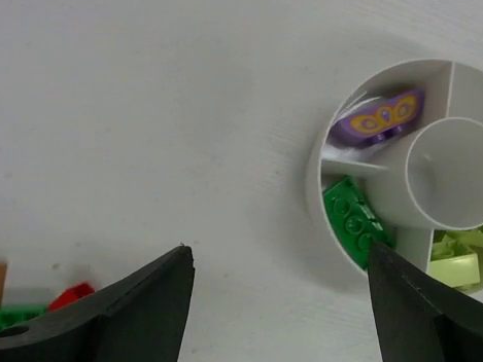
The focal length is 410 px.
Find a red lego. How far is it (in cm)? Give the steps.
Position in the image: (71, 292)
Endpoints: (49, 305), (91, 286)
Apparent size = sqrt((91 - 49)^2 + (305 - 286)^2) = 46 px
Real size: about 3.2 cm
Distance from the camera = focal length * real size / apparent size = 410 * 3.2 / 46 = 28.5 cm
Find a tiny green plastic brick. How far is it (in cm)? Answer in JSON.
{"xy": [355, 223], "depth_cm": 28.9}
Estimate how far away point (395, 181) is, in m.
0.23
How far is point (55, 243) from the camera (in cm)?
30.9
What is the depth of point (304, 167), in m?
0.33
